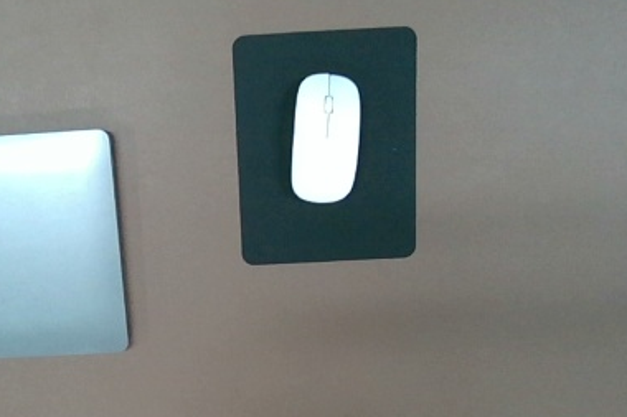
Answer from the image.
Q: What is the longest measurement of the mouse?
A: Approximately 0.114 m.
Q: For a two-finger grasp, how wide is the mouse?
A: Close to 0.057 m.
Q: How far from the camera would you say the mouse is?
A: The mouse sits about 0.557 m away.
